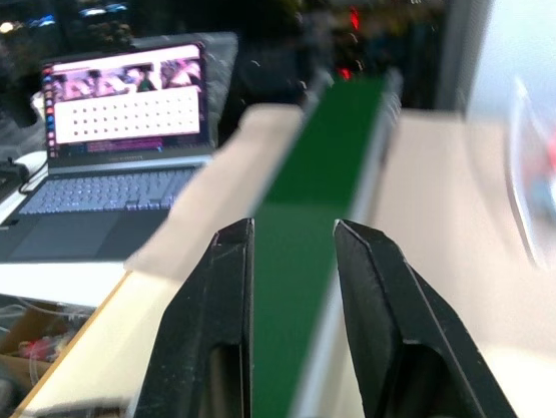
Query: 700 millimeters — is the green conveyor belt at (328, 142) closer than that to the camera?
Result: yep
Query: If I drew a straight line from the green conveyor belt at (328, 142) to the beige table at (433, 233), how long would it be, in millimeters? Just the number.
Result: 140
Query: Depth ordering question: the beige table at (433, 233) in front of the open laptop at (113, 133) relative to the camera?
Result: yep
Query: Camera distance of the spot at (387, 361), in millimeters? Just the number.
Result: 66
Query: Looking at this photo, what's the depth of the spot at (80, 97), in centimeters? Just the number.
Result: 67.7
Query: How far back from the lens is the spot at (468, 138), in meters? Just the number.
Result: 0.509
